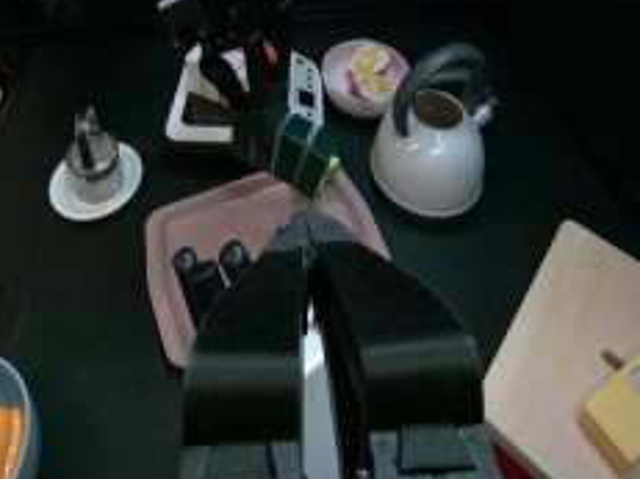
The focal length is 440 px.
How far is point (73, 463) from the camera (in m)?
0.30
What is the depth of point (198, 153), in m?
0.48
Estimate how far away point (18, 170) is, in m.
0.49
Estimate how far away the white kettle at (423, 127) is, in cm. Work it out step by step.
Real span ≈ 9.5 cm
Edge pixels: (384, 121), (480, 136)
Span in the image = √((480 - 384)² + (136 - 121)²) = 97 px
Distance from the camera = focal length × real span / span in the image = 440 × 9.5 / 97 = 43.1 cm
